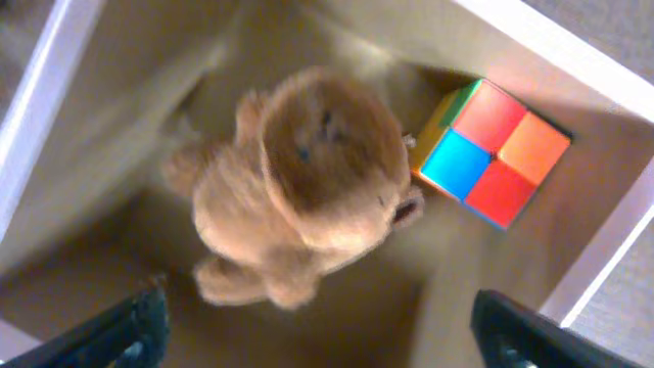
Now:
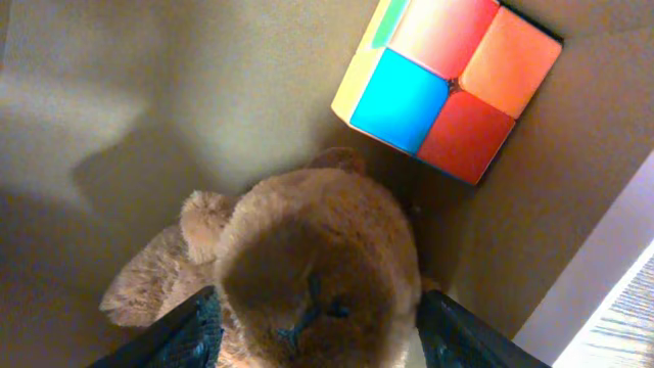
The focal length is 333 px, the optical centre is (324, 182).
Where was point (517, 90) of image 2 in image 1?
[538, 166]
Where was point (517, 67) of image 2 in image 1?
[539, 151]
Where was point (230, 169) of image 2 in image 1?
hidden
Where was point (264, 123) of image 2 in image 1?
hidden
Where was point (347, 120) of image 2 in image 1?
[419, 170]
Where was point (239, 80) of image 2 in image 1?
hidden
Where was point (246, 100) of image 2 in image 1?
hidden
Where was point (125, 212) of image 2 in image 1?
hidden
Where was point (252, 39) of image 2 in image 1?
hidden
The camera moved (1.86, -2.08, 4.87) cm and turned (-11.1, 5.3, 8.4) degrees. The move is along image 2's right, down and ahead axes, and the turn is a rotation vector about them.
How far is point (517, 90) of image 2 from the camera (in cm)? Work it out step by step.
Match in image 1: (538, 166)
Lens distortion: small
Without the rotation = (538, 166) rotated by (11.1, -5.3, -8.4) degrees = (495, 74)
Shift in x = 495 - 517 = -22 px
Pixels from centre = 495 - 324 = 171 px
Depth = (focal length * move right - pixels from centre * move ahead) / shift = (333 * 1.86 - 171 * 4.87) / (-22) = (619.38 - 832.77) / (-22) = -213.39 / (-22) = 9.7 cm
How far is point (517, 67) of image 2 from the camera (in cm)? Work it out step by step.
Match in image 1: (539, 151)
Lens distortion: small
Without the rotation = (539, 151) rotated by (11.1, -5.3, -8.4) degrees = (495, 58)
Shift in x = 495 - 517 = -22 px
Pixels from centre = 495 - 324 = 171 px
Depth = (focal length * move right - pixels from centre * move ahead) / shift = (333 * 1.86 - 171 * 4.87) / (-22) = (619.38 - 832.77) / (-22) = -213.39 / (-22) = 9.7 cm
